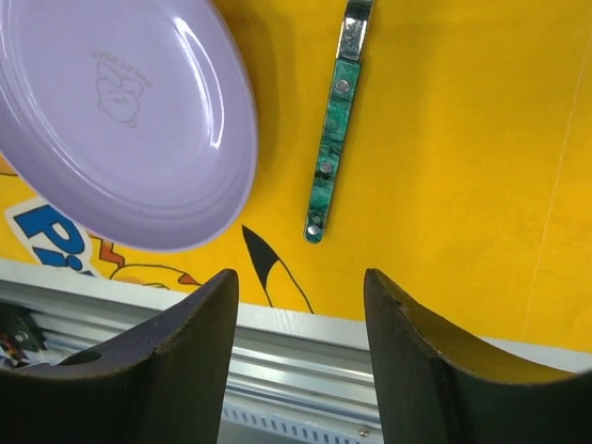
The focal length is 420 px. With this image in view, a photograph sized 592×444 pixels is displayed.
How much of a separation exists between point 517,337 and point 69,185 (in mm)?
317

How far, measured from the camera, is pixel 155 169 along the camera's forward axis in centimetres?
27.5

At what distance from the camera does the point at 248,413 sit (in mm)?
427

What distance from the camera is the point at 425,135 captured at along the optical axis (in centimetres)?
20.3

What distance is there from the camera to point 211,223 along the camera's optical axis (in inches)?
10.20

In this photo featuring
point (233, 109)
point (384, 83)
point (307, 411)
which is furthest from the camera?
point (307, 411)

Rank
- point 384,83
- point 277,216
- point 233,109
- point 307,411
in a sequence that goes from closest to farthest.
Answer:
point 384,83, point 233,109, point 277,216, point 307,411

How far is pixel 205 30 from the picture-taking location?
19.8 centimetres

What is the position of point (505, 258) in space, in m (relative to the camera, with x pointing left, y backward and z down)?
(-0.116, -0.228, 0.020)

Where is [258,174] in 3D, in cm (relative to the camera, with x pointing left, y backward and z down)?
(2.2, -25.1, -2.8)

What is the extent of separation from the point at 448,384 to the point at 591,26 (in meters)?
0.165

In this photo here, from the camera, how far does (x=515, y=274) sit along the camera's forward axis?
0.759 feet

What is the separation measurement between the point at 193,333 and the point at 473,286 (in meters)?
0.202

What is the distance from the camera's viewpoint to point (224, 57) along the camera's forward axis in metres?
0.197

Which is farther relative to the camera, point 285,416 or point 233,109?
point 285,416

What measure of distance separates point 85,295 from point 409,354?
0.401m

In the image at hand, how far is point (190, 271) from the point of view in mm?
330

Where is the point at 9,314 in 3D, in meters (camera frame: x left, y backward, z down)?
(0.317, -0.469, 0.102)

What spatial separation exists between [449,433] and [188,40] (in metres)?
0.211

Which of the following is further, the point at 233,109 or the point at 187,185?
the point at 187,185

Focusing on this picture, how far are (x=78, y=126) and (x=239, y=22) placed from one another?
0.140 m

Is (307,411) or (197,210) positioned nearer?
(197,210)

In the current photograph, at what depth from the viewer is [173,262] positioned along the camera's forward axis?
33.0 cm
